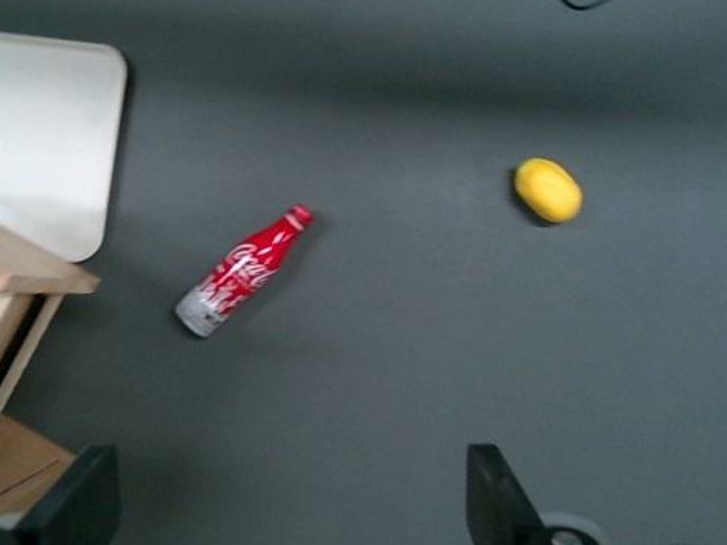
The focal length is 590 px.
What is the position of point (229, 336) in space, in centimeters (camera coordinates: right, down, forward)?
(-16.4, 7.9, 71.7)

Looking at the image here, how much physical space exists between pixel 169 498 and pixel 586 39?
75.5cm

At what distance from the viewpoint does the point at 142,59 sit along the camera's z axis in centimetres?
70.5

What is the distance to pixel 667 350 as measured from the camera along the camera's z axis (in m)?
0.735

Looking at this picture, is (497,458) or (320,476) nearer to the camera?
(497,458)

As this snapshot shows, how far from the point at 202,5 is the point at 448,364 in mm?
534

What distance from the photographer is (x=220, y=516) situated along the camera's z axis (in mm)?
721

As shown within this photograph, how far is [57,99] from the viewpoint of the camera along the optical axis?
0.700 m

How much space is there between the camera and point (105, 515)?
133mm

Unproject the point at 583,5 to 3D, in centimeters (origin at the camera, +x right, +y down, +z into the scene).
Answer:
(26.5, -32.4, 72.1)

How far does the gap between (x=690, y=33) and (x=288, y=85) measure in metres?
0.490

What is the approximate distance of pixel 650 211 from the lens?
28.75 inches

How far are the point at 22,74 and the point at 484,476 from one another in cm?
78.3

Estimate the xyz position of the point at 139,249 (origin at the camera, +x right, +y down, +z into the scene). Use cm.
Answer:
(-27.6, -2.8, 71.0)

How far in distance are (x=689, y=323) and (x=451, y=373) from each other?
29.2cm

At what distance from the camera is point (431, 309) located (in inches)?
28.51

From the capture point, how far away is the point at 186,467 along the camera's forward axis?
2.356 ft

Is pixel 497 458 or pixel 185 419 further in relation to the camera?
pixel 185 419

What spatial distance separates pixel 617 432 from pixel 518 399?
12.4cm

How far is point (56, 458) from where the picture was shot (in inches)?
27.16

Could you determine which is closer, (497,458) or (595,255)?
(497,458)
